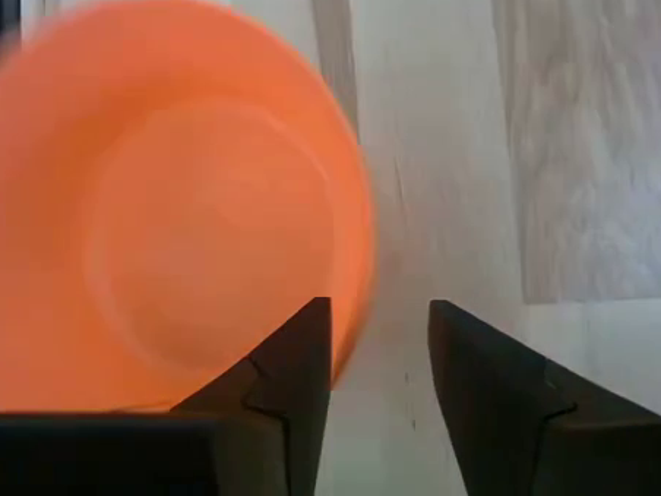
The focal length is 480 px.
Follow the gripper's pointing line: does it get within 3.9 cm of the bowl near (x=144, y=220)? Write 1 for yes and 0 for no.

0

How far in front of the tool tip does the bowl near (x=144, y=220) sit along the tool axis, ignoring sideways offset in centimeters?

5.0 cm or so.

